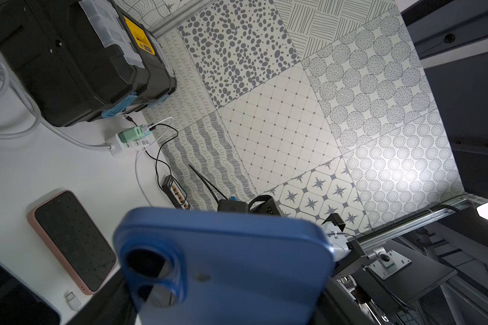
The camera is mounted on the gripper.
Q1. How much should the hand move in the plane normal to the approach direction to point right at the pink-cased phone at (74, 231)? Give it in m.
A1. 0.218 m to the left, 0.151 m down

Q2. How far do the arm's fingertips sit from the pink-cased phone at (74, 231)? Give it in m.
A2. 0.308 m

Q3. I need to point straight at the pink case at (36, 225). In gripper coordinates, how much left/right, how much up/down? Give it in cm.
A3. 24.2 cm to the left, 11.4 cm down

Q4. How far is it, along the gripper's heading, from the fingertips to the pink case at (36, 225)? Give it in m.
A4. 0.133 m

